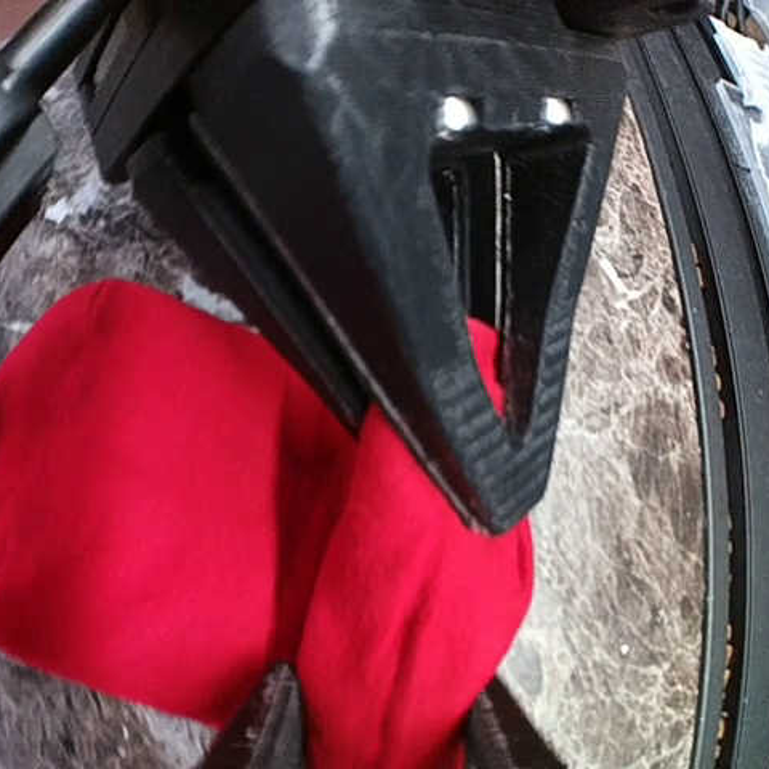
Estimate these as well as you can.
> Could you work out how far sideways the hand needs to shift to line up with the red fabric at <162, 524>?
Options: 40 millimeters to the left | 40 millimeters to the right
40 millimeters to the left
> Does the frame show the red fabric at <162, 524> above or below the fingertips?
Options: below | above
above
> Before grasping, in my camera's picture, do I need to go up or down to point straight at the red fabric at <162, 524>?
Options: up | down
up
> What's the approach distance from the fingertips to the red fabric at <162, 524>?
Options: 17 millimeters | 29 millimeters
17 millimeters
